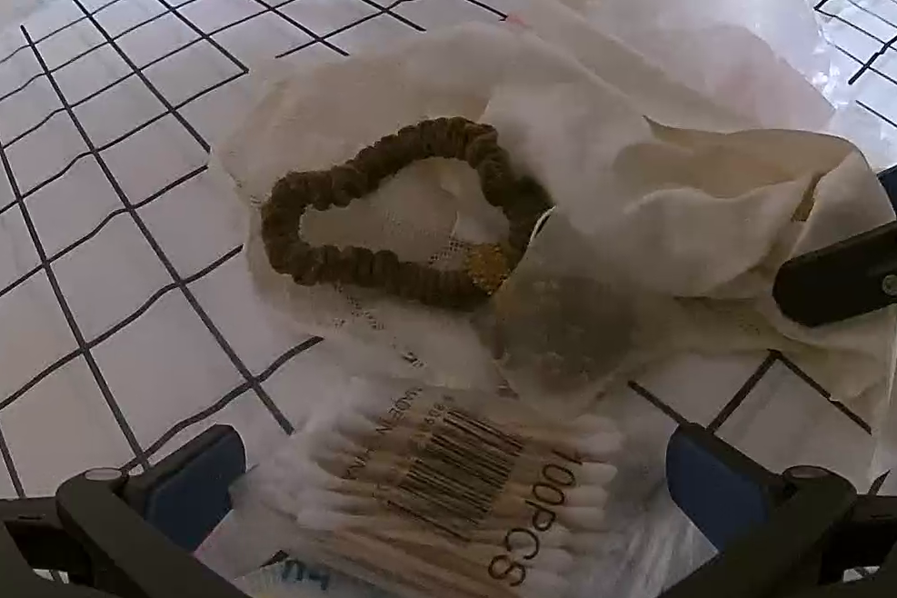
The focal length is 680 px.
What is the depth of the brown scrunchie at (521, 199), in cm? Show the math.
Real size ≈ 7.6 cm
Opposite edges: (275, 183), (534, 226)
Size in pixels = √((534 - 275)² + (226 - 183)²) = 263 px
Distance from the camera = focal length × real size / size in pixels = 680 × 7.6 / 263 = 19.7 cm
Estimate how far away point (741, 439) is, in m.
0.161
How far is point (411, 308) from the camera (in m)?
0.192
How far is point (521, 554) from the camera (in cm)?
12.2
